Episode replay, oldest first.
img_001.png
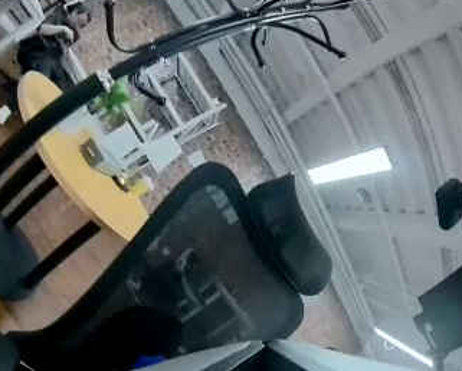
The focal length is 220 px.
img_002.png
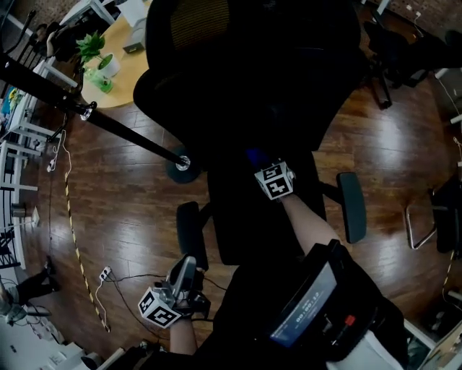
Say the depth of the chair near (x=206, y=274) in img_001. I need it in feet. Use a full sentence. The camera's distance to the chair near (x=206, y=274) in img_001 comes out to 1.3 feet.
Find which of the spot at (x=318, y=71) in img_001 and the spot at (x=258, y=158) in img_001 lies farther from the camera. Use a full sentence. Of the two, the spot at (x=318, y=71) in img_001 and the spot at (x=258, y=158) in img_001, the farther is the spot at (x=258, y=158) in img_001.
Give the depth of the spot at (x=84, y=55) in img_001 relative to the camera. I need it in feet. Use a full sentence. From the lens, the spot at (x=84, y=55) in img_001 is about 9.6 feet away.
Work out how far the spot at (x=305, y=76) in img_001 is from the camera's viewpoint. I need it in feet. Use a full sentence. The z-distance from the camera to the spot at (x=305, y=76) in img_001 is 8.0 feet.
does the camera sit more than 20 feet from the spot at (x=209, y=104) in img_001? no
